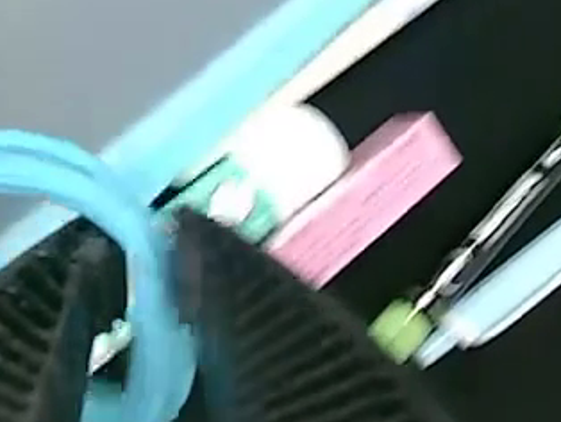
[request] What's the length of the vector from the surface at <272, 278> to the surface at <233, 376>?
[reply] 0.02 m
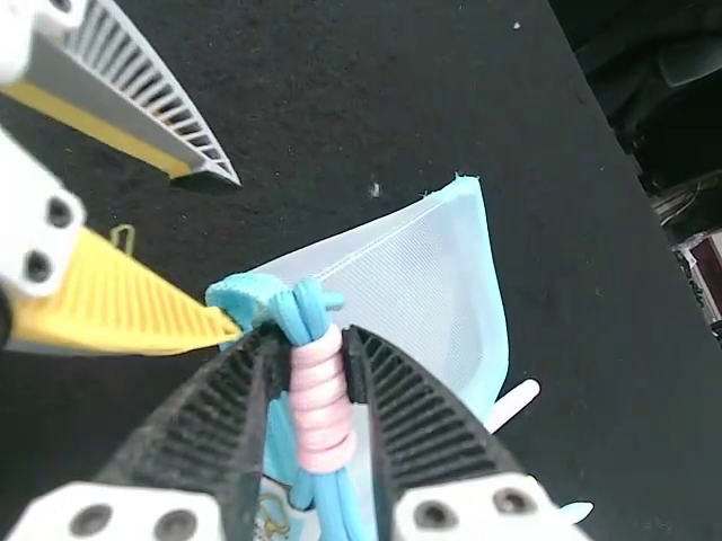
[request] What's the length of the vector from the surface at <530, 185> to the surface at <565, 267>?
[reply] 0.07 m
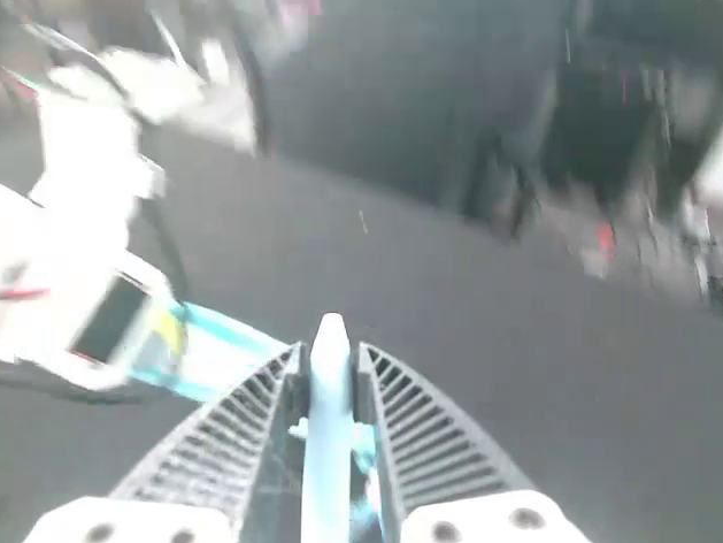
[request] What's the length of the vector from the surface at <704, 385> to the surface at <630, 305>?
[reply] 0.08 m
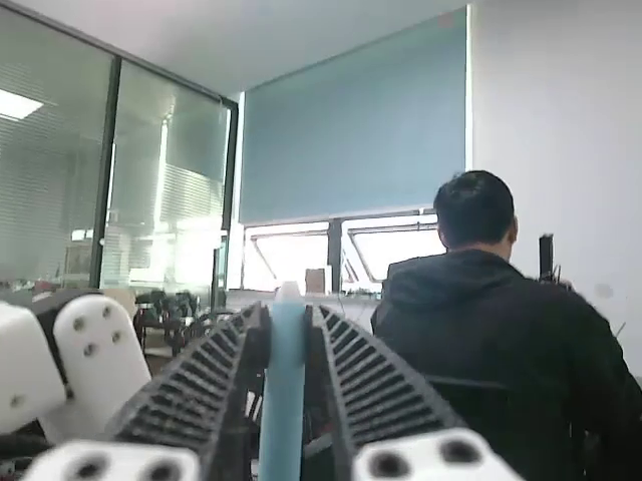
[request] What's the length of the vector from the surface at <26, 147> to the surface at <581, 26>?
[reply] 3.13 m
